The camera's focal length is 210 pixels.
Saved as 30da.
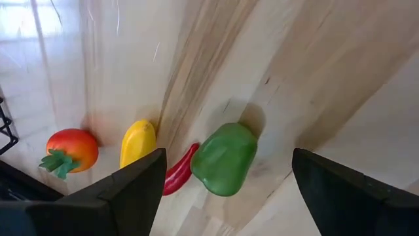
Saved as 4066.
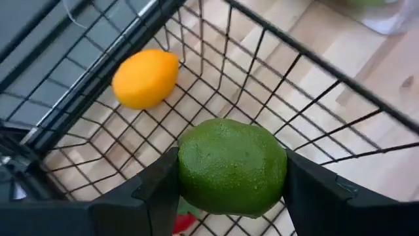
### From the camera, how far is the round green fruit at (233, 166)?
8.3 cm.

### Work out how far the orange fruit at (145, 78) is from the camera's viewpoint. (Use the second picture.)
21.6 cm.

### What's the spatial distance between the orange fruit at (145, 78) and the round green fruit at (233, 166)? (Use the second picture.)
16.4 cm.

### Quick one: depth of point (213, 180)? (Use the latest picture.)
8.2 cm.

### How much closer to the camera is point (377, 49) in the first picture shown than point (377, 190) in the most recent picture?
14.5 cm.

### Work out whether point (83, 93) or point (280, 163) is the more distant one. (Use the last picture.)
Point (83, 93).

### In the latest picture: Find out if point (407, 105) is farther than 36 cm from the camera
No.

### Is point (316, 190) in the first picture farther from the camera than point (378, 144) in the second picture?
No.

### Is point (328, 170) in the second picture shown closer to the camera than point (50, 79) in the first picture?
Yes.

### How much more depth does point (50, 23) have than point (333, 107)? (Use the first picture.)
2.7 cm.

